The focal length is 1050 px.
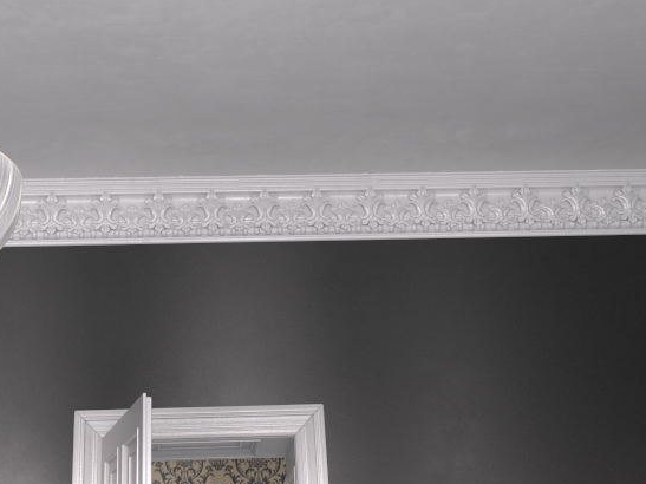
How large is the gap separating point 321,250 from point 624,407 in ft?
6.37

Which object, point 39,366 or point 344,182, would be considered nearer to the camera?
point 39,366

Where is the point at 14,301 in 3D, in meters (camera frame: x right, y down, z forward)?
(-1.79, 0.35, 6.02)

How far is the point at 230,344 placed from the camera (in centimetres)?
607

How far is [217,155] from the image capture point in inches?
238

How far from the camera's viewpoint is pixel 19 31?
4694mm

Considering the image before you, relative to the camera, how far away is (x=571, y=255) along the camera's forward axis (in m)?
6.50

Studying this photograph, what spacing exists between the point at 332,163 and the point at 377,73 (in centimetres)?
106

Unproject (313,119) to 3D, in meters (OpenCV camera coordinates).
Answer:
(-0.05, -0.67, 5.71)

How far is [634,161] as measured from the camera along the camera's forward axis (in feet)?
21.3

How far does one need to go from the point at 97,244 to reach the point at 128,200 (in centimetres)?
33

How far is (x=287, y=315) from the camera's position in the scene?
6.17m

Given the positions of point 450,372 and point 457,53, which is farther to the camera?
point 450,372

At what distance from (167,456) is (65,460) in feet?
2.70

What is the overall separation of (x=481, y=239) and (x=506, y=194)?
33 cm

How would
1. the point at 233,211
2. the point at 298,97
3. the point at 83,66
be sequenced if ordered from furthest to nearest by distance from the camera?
the point at 233,211, the point at 298,97, the point at 83,66

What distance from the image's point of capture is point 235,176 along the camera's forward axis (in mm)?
6320

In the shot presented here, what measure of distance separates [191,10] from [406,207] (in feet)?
7.48

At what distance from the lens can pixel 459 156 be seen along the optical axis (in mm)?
6275

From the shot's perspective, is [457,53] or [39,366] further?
[39,366]

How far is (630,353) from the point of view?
631cm

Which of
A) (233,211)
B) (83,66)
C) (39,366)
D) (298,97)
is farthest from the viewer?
(233,211)

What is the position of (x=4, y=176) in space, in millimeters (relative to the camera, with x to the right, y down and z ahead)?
(-920, -188, 2962)
